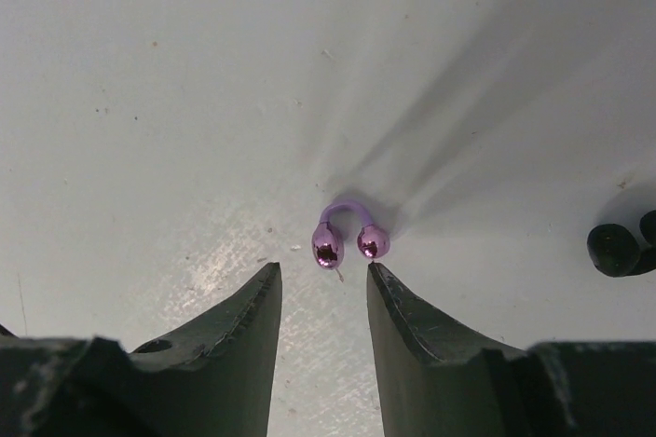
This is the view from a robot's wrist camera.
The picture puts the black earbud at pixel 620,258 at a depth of 126 millimeters.
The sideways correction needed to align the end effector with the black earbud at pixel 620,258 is 94 millimeters to the right.
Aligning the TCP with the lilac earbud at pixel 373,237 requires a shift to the right.
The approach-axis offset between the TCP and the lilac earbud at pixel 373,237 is 12 millimeters.
